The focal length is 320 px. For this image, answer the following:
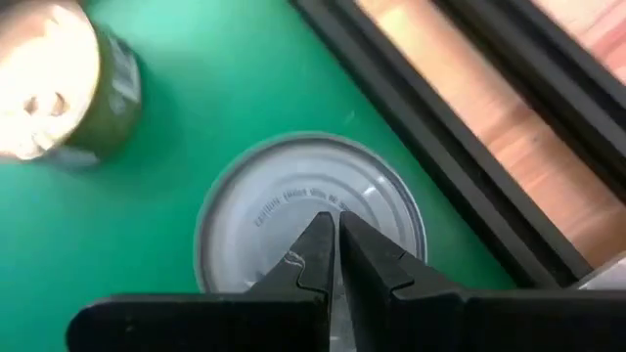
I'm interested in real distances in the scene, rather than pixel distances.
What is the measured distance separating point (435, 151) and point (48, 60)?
19.1 cm

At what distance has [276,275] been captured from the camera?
0.07m

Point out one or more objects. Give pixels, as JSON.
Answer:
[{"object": "silver tin", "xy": [294, 215]}]

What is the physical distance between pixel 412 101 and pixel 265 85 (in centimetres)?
7.2

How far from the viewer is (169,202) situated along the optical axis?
163mm

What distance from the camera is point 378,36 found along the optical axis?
14.8 cm

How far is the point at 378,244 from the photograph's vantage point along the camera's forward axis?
0.260ft

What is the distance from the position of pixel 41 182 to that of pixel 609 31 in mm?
292

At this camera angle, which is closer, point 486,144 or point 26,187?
point 486,144

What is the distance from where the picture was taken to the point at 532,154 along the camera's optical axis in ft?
0.44

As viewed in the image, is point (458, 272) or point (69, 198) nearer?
point (458, 272)

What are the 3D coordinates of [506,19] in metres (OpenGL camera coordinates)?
(0.084, 0.068, -0.136)

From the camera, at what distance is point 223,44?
169 millimetres

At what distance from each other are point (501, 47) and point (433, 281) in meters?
0.12

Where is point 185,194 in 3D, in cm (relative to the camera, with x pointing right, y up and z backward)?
(-6.4, -0.9, -16.2)

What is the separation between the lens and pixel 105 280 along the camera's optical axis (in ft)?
0.54

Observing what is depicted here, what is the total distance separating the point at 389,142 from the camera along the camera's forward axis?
146 mm

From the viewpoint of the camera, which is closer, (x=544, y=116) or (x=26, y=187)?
(x=544, y=116)
